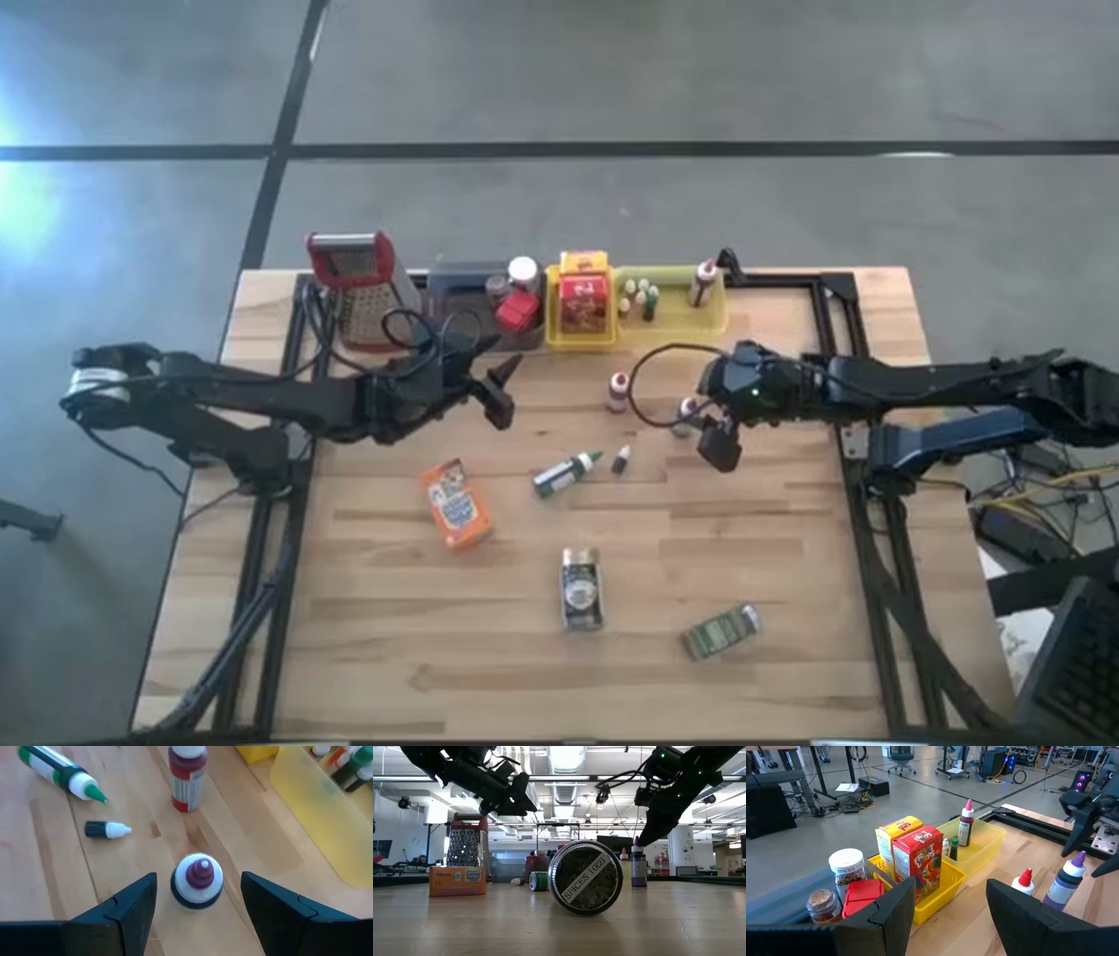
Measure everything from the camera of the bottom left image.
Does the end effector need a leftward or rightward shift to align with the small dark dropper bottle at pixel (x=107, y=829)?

left

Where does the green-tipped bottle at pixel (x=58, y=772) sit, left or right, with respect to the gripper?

left

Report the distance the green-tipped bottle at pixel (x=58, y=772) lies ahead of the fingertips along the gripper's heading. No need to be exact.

12 centimetres

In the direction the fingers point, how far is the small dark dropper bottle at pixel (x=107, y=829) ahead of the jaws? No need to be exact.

10 centimetres

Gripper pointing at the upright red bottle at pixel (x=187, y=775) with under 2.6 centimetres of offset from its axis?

no

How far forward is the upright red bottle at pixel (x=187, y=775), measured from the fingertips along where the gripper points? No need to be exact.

8 centimetres

